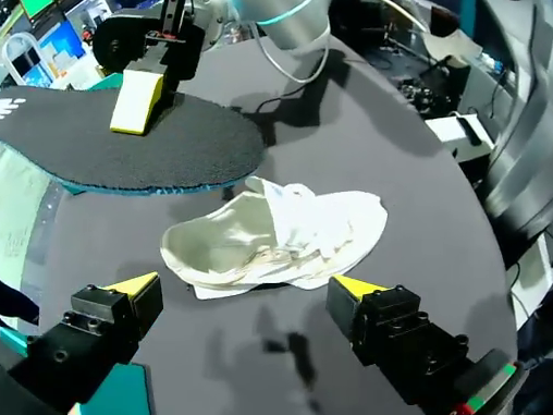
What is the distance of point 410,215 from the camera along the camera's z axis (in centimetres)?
32.3

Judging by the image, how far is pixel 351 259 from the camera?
0.268 metres

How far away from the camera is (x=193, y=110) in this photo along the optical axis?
0.137 meters

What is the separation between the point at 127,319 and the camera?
6.3 cm

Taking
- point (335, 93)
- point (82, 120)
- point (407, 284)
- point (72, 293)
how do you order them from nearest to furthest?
point (82, 120)
point (407, 284)
point (72, 293)
point (335, 93)

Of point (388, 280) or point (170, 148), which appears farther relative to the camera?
point (388, 280)

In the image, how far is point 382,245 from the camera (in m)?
0.309

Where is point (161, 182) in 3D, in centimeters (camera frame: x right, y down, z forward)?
(-5.3, -1.1, 9.8)

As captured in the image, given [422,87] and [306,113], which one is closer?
[306,113]

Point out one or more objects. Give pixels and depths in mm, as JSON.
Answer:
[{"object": "shoe", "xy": [284, 234], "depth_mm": 174}, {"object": "insole", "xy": [100, 135], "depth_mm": 96}]

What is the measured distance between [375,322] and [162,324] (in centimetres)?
32.4

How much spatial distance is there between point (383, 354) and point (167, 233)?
23.0cm

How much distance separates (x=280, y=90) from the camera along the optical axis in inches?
20.53

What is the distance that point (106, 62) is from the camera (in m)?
0.137

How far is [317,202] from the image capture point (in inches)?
10.13

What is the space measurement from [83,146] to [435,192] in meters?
0.457

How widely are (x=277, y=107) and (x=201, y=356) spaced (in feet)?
1.645

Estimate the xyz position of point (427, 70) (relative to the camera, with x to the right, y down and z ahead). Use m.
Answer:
(1.560, -1.323, 1.631)
